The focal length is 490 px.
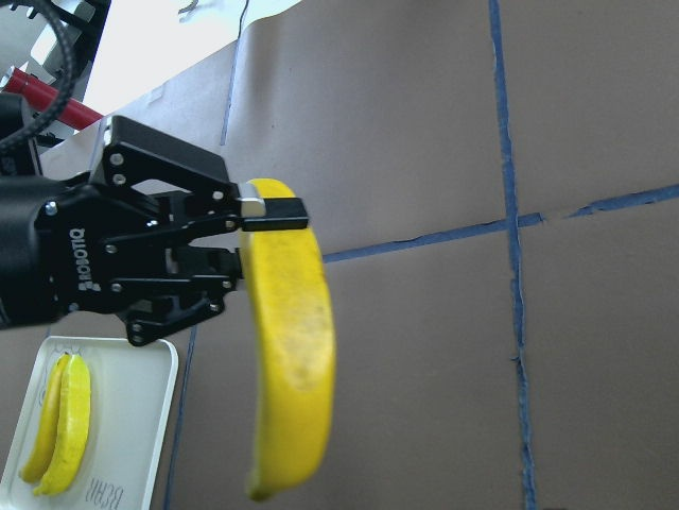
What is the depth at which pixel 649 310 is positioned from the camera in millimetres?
332

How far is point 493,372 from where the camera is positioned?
15.00 inches

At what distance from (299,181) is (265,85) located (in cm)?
18.8

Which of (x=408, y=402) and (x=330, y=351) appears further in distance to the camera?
(x=408, y=402)

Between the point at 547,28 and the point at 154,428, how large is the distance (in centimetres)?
60.9

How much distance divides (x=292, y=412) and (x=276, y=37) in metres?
0.614

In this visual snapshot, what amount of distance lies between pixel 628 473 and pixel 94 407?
2.144ft

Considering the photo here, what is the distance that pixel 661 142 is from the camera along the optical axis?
36.0cm

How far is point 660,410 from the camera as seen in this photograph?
31.2cm

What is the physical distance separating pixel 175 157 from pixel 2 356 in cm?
92.6

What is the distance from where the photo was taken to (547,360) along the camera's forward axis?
361 millimetres

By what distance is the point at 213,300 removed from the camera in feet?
0.919

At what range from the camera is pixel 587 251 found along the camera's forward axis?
36.7cm

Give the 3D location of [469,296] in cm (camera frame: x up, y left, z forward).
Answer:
(-3.7, -10.8, 41.2)

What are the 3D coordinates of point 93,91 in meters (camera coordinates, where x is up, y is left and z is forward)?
(0.441, 0.675, 1.340)

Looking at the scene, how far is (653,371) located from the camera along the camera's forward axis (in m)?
0.321

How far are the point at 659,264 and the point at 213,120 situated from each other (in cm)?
61.0

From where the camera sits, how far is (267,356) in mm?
236

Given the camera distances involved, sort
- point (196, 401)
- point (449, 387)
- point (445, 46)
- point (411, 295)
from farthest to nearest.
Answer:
point (196, 401), point (445, 46), point (411, 295), point (449, 387)

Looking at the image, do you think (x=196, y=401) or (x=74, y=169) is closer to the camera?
(x=196, y=401)

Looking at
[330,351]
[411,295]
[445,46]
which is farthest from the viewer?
[445,46]

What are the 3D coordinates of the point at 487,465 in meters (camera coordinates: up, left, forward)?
(-0.157, -0.108, 0.363)

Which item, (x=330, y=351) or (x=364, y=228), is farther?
(x=364, y=228)
